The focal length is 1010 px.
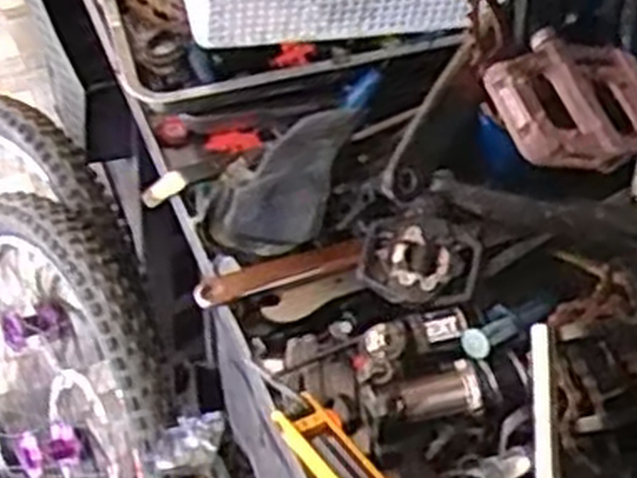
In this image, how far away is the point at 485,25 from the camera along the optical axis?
85.9 centimetres

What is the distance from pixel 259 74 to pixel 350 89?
8.5cm

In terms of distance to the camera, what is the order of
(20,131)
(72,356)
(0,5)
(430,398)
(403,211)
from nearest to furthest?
(430,398)
(403,211)
(20,131)
(72,356)
(0,5)

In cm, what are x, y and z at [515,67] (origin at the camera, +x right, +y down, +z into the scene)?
(12.6, -10.9, 65.3)

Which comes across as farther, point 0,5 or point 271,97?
point 0,5

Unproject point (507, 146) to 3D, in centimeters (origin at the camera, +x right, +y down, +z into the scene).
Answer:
(16.8, -8.2, 90.6)

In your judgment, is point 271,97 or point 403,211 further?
point 271,97

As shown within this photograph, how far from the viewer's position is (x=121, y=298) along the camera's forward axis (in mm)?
1105

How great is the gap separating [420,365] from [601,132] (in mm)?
250

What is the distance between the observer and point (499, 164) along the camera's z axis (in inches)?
35.80

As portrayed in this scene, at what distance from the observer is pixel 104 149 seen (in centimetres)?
133.0

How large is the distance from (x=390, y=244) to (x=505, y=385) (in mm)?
146

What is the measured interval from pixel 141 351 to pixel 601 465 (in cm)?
52.2

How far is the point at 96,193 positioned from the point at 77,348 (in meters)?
0.355

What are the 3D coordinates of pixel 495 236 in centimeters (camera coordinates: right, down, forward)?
(14.8, -0.2, 84.9)

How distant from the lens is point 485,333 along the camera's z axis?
0.785 m

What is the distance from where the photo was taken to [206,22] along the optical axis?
884 mm

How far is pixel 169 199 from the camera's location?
91.1 centimetres

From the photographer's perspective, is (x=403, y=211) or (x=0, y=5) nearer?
(x=403, y=211)

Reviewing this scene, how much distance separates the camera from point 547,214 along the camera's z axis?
2.731ft

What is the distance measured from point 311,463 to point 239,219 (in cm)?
20.8

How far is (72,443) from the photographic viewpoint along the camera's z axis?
52.79 inches

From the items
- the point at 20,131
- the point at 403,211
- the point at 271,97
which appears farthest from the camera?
the point at 20,131
